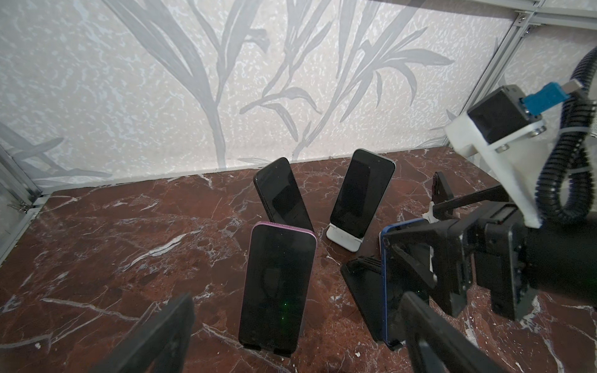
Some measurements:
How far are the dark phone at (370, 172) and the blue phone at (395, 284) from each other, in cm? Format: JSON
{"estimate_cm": 16.3}

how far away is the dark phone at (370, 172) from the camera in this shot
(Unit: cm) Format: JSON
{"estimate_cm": 35.2}

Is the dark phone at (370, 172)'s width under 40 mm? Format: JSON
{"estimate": false}

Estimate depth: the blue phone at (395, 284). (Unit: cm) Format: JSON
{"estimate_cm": 25.8}

